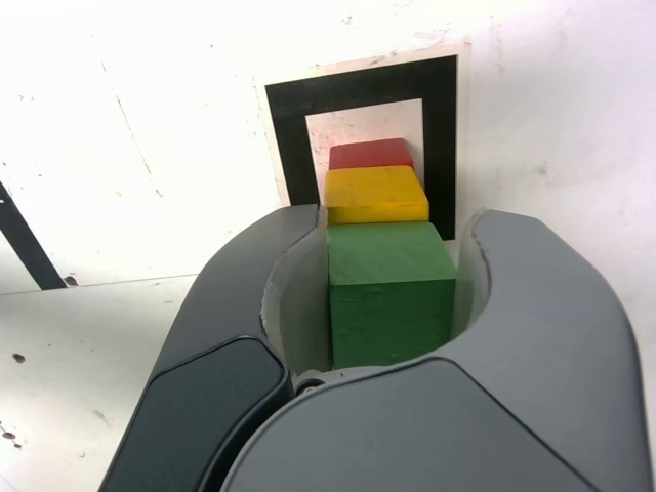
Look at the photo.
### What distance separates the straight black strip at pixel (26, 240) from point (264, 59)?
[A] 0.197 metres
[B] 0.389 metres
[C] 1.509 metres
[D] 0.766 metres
A

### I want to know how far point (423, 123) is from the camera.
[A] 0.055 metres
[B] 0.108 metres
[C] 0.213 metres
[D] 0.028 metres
C

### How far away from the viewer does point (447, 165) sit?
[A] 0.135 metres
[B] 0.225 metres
B

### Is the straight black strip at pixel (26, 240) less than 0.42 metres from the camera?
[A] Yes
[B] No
A

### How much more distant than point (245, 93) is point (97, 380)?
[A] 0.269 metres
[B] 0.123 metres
B

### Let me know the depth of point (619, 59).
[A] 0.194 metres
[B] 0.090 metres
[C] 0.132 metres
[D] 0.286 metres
A

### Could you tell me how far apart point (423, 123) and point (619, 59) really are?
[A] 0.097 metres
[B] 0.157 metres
A

